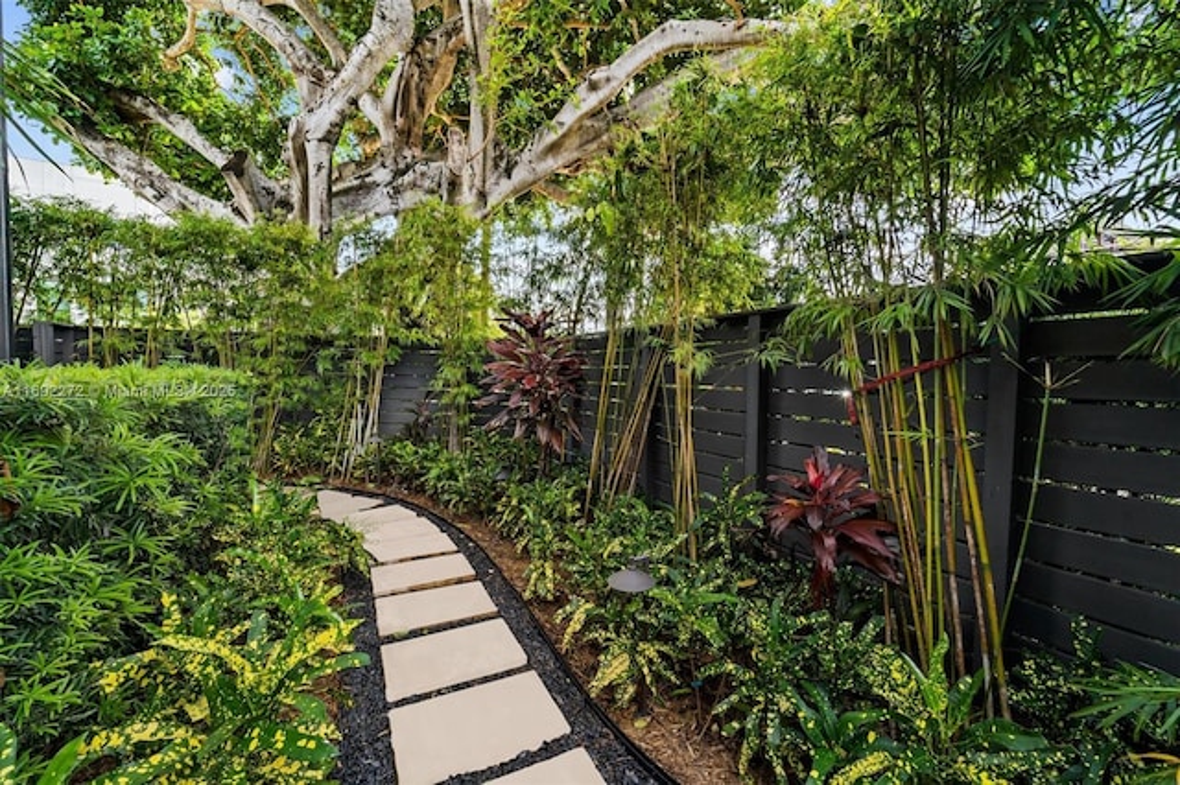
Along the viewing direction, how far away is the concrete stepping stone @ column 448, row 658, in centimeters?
That's 350.8 cm.
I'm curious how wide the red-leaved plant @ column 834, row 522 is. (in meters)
It's about 0.788 m across.
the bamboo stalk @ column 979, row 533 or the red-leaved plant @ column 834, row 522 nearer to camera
The bamboo stalk.
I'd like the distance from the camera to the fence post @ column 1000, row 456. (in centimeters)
It's 282.9 cm away.
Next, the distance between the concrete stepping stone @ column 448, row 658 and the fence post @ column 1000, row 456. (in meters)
About 3.197 m.
